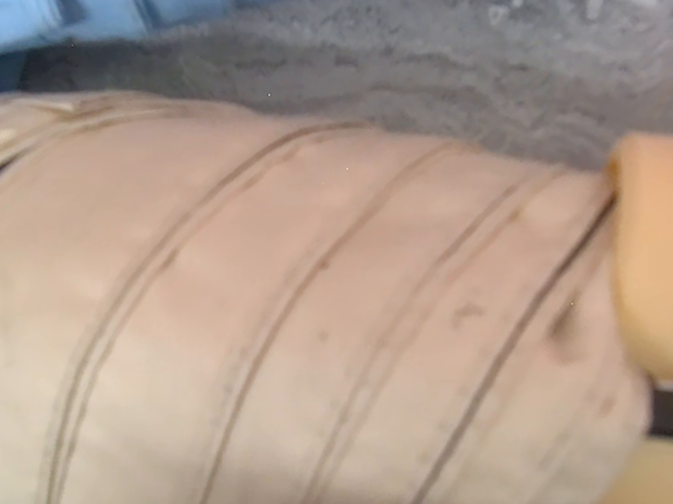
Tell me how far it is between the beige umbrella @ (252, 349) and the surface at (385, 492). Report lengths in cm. About 1.9 cm
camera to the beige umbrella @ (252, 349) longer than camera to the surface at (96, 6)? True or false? False
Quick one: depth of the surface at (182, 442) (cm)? About 6.7 cm
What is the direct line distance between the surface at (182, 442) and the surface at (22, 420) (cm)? About 2.1 cm
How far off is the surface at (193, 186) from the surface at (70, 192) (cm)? About 1.6 cm
